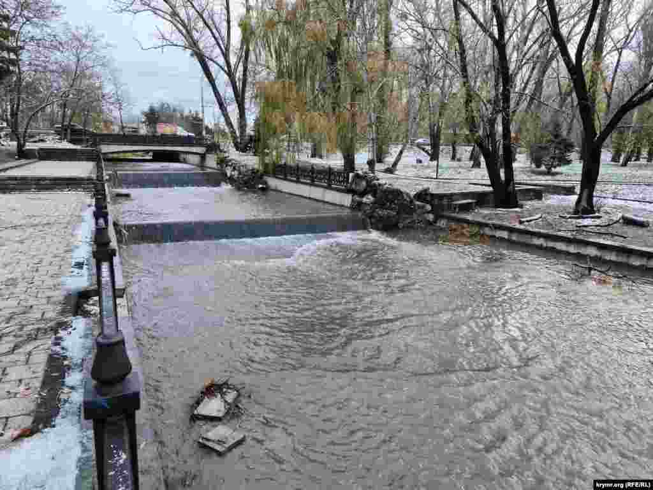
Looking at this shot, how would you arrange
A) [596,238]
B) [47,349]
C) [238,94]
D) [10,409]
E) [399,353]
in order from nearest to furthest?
[10,409]
[47,349]
[399,353]
[596,238]
[238,94]

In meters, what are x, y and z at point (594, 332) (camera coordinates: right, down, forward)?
(4.04, 1.32, 6.50)

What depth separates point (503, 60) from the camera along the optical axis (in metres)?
12.6

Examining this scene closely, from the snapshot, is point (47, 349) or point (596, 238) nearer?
point (47, 349)

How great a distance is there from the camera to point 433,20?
19.3 metres

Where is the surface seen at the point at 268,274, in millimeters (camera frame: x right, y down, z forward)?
(-1207, 607, 8992)

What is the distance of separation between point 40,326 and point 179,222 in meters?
6.85

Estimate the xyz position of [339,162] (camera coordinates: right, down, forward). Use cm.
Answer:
(89, -565, 2942)

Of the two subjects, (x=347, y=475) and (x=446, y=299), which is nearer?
(x=347, y=475)

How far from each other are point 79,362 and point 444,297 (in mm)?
5831

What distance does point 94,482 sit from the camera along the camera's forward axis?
2740 mm

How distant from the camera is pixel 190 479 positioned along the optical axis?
3.66 meters

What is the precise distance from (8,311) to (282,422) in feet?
11.8

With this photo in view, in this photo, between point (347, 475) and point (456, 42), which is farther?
point (456, 42)

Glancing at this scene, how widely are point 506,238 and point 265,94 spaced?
435 inches

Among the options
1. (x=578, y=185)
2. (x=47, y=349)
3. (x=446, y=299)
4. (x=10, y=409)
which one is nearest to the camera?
(x=10, y=409)

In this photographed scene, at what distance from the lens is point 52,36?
2383cm

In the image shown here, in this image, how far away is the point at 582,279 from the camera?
349 inches

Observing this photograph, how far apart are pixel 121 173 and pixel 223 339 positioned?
18733 millimetres

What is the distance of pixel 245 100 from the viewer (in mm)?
29156

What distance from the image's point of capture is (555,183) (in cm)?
2044

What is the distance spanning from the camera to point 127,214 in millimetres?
13648

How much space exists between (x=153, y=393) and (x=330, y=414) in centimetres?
198
